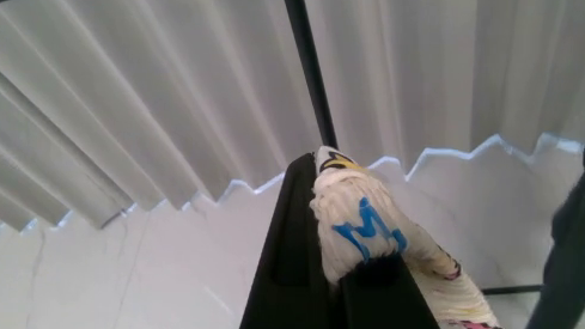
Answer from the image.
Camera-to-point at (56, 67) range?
~1.13 m

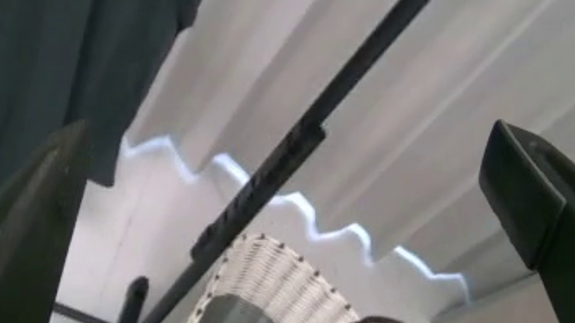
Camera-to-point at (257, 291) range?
~0.91 m

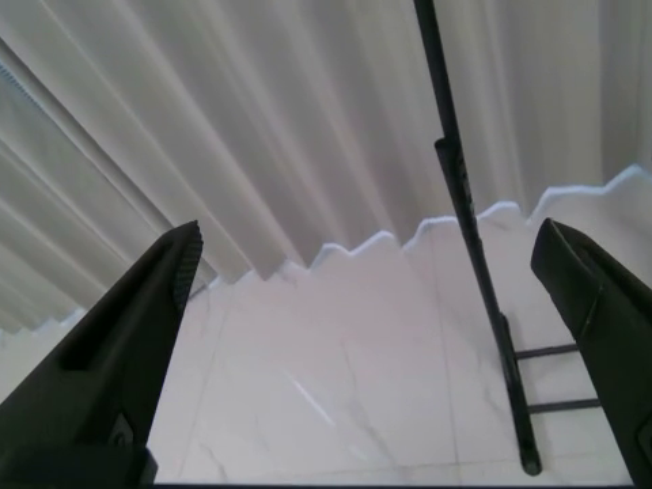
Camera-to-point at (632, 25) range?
~1.01 m

